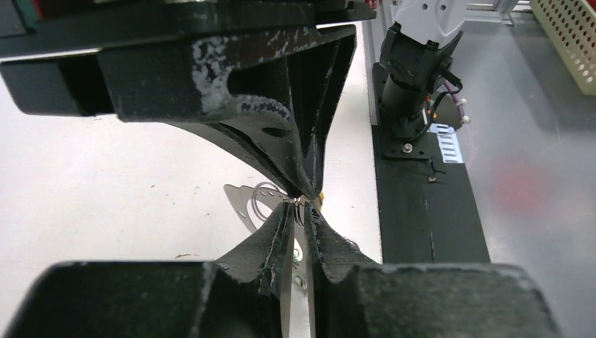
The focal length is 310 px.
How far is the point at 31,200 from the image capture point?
38.3cm

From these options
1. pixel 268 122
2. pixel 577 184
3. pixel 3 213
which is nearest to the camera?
pixel 268 122

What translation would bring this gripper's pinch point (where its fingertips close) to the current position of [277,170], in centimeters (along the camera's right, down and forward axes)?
(-0.9, -1.9, -2.3)

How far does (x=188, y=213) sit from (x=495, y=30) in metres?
0.661

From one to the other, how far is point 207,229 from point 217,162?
0.097 meters

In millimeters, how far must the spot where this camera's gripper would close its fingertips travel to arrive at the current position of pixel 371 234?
244

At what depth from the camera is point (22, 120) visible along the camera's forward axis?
0.454m

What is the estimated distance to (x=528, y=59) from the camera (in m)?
0.557

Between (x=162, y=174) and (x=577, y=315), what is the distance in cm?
51.5

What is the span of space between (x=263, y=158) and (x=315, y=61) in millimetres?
42

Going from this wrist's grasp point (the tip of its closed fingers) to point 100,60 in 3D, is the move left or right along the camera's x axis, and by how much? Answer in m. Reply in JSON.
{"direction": "left", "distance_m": 0.031}

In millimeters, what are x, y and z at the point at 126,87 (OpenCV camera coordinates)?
(-29, -14, 49)

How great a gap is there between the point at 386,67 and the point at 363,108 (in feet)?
0.341

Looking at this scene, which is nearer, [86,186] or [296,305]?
[296,305]

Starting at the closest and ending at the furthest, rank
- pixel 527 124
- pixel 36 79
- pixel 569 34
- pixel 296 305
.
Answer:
1. pixel 36 79
2. pixel 296 305
3. pixel 527 124
4. pixel 569 34

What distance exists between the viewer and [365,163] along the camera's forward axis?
0.425 meters

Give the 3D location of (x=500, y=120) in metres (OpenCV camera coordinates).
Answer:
(0.314, -0.081, 0.477)

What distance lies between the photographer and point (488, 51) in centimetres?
56.7

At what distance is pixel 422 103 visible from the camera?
434 mm

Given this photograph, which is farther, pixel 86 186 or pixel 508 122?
pixel 508 122

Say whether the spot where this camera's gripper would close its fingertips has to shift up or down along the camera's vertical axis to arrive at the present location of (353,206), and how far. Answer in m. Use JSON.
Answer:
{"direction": "down", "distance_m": 0.027}

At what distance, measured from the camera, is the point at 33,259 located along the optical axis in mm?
344

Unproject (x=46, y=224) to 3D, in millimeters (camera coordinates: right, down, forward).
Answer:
(-311, 64, 366)

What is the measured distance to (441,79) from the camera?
38.5 centimetres

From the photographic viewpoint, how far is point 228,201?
38.8cm

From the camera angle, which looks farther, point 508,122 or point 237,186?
point 508,122

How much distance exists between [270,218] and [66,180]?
413mm
